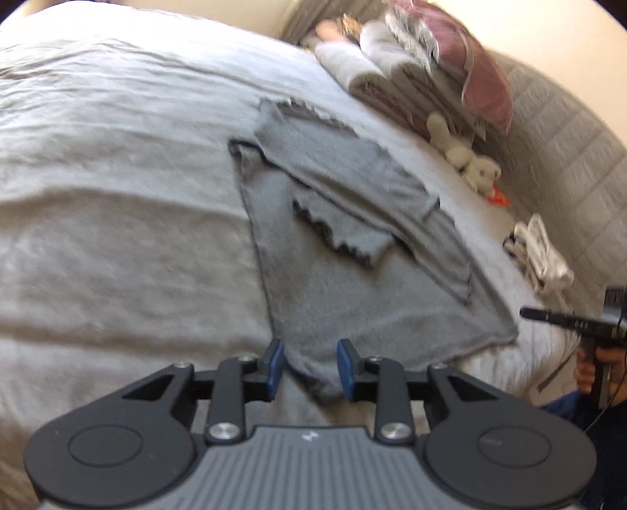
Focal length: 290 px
Question: Could you estimate how far the point at x=181, y=180 is from the camera?
Answer: 8.6 in, roughly.

Question: Could you estimate how far the point at x=509, y=414 is from the camera?
Answer: 2.2 in, roughly.

Question: Could you estimate how far the point at x=130, y=309 is from the camera?
Answer: 5.4 in, roughly.

Question: Could you estimate how far the point at x=123, y=368 is from the camera?
Answer: 4.6 in, roughly.

